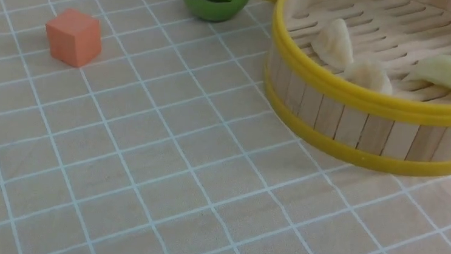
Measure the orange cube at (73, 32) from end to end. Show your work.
Real span: about 5.5 cm
Endpoints: (70, 8), (79, 66)
Apparent span = sqrt((79 - 70)^2 + (66 - 8)^2) = 59 px
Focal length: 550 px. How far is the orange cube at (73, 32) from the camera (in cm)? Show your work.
Depth = focal length * real span / apparent span = 550 * 5.5 / 59 = 51.3 cm
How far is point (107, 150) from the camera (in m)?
0.45
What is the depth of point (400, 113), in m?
0.39
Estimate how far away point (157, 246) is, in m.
0.38
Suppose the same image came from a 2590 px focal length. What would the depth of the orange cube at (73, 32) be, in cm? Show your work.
Depth = focal length * real span / apparent span = 2590 * 5.5 / 59 = 241.4 cm
